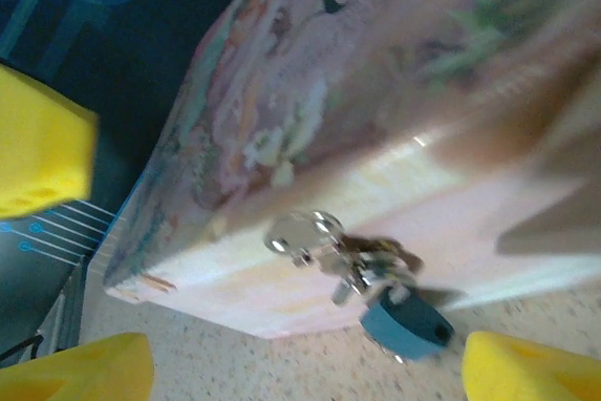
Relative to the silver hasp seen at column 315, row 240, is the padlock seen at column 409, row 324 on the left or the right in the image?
Right
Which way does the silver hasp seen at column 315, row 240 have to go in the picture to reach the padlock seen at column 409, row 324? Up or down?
Down
